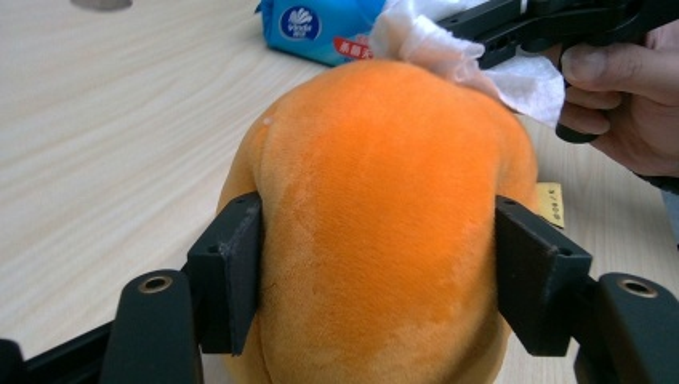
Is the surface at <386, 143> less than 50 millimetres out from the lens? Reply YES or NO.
NO
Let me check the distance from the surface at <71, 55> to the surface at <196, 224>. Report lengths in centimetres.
Roughly 19.0 centimetres in a straight line.
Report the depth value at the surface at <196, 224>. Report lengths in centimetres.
The depth is 17.9 centimetres.
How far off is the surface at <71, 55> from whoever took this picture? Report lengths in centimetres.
Roughly 25.7 centimetres from the viewpoint.
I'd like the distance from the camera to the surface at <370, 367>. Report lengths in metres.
Somewhere near 0.067 metres.
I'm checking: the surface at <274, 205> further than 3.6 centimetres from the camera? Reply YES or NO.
YES
